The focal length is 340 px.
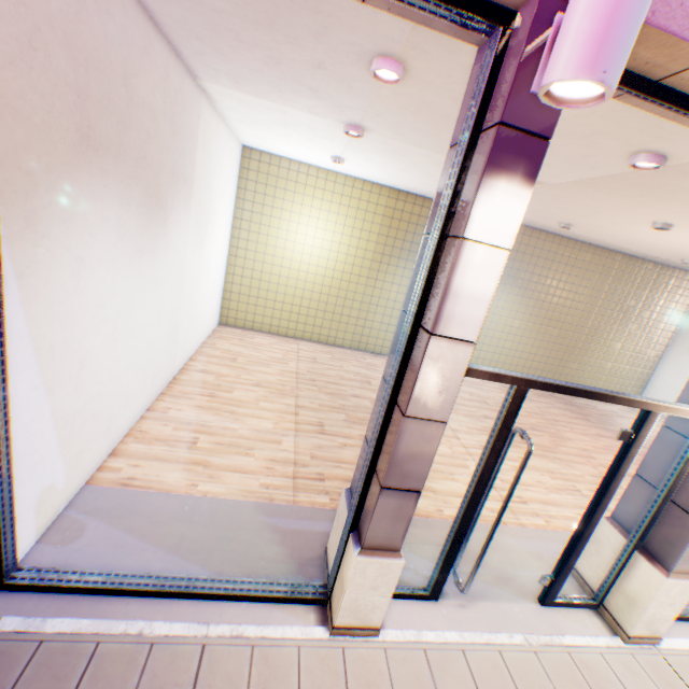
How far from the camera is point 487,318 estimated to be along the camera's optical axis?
1020cm

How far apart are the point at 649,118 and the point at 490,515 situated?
4478 millimetres

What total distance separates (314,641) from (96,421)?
2885 mm

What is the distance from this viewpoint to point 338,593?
274 centimetres

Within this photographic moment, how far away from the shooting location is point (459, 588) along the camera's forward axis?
3176mm

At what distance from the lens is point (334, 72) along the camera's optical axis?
3260 millimetres

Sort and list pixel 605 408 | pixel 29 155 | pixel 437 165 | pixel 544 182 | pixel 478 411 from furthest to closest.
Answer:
pixel 605 408, pixel 478 411, pixel 437 165, pixel 544 182, pixel 29 155

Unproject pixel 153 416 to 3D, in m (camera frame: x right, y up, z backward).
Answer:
(-2.71, -1.01, -4.88)

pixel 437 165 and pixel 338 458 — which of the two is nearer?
pixel 338 458

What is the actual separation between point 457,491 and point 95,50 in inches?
233

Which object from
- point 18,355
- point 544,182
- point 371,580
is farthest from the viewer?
point 544,182

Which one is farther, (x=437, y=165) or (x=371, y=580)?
(x=437, y=165)

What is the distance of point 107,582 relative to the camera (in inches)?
104

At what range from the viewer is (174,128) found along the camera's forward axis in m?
4.08

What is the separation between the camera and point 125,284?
11.8ft

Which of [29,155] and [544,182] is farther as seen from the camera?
[544,182]

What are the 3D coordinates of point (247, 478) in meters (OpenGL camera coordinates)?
(-1.18, -1.62, -4.16)

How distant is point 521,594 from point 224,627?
9.50 ft

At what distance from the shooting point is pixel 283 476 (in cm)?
435

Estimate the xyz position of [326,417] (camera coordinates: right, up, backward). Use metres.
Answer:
(-0.31, -1.27, -6.00)

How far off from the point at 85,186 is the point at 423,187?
6.62m

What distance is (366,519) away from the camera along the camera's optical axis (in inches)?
100

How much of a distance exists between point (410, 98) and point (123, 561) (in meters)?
4.97
